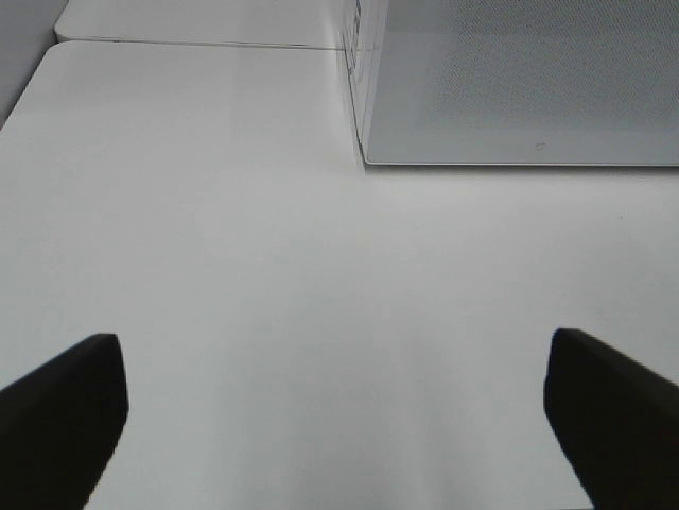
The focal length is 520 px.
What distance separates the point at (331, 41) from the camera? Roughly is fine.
The camera sees the point at (331, 41) at a depth of 67 centimetres.
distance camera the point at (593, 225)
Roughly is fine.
The distance between the lens and the point at (593, 225) is 47 centimetres.
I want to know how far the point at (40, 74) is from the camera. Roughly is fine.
The z-distance from the camera to the point at (40, 74) is 59 centimetres.
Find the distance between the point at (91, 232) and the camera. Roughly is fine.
The range from the camera to the point at (91, 232) is 44 centimetres.
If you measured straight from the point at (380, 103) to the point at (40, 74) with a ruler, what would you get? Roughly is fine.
The estimated distance from the point at (40, 74) to the point at (380, 103) is 40 centimetres.
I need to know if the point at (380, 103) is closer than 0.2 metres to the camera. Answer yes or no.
No.
